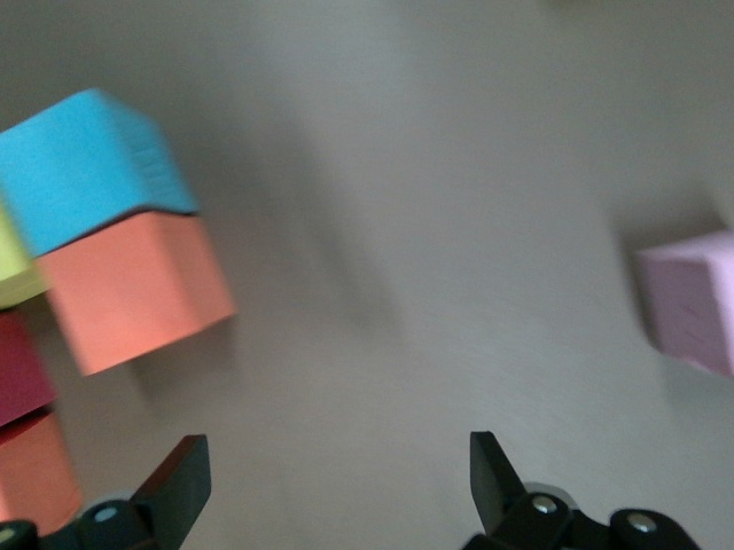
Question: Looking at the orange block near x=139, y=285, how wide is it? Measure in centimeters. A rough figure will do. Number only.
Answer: 9

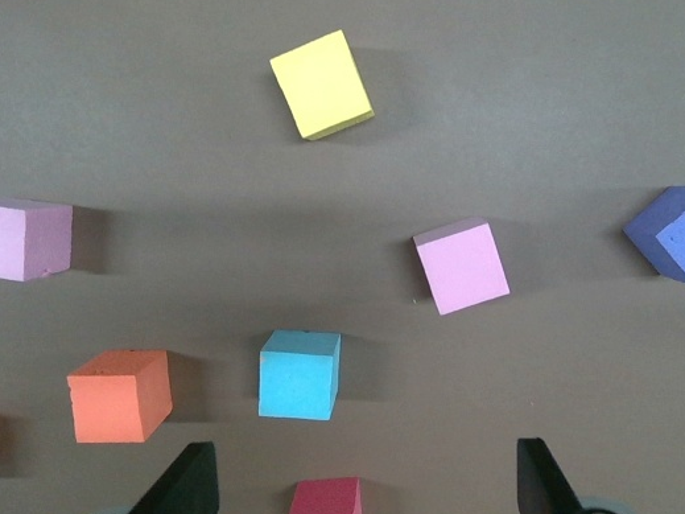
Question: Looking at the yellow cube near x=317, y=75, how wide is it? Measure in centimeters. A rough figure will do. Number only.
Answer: 6

